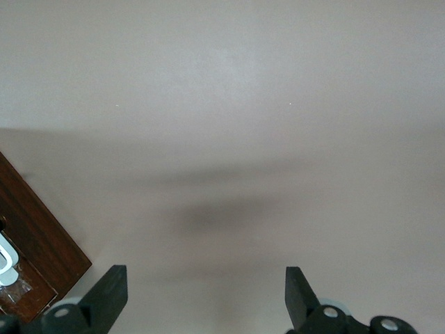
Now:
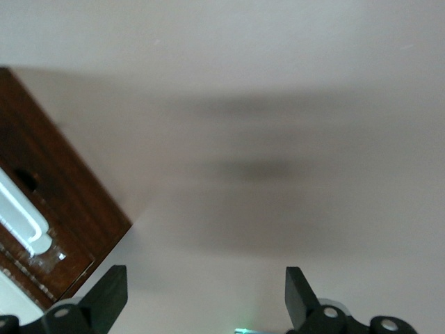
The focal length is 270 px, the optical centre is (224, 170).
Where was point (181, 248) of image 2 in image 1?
[140, 281]
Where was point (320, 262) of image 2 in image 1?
[262, 273]
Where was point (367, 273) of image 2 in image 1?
hidden
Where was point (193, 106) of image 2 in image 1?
[146, 151]
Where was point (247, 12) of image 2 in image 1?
[182, 83]
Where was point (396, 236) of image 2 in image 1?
[314, 240]
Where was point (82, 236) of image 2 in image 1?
[46, 272]
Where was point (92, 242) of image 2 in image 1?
[55, 278]
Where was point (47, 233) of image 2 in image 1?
[14, 268]
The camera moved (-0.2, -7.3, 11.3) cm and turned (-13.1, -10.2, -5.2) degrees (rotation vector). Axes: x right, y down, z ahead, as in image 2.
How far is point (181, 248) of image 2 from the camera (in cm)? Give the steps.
In image 1: (140, 281)
Lens distortion: small
Corrected for the turn = (140, 281) rotated by (13.1, 10.2, 5.2) degrees = (188, 206)
Disparity in y = 206 - 248 = -42 px
Pixels from centre = 206 - 170 = 36 px
Depth = (focal length * move down - pixels from centre * move ahead) / disparity = (270 * (-7.3) - 36 * 11.3) / (-42) = (-1971 - 406.8) / (-42) = -2377.8 / (-42) = 56.6 cm
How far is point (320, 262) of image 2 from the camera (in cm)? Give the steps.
In image 1: (262, 273)
Lens distortion: small
Corrected for the turn = (262, 273) rotated by (13.1, 10.2, 5.2) degrees = (302, 214)
Disparity in y = 214 - 262 = -48 px
Pixels from centre = 214 - 170 = 44 px
Depth = (focal length * move down - pixels from centre * move ahead) / disparity = (270 * (-7.3) - 44 * 11.3) / (-48) = (-1971 - 497.2) / (-48) = -2468.2 / (-48) = 51.4 cm
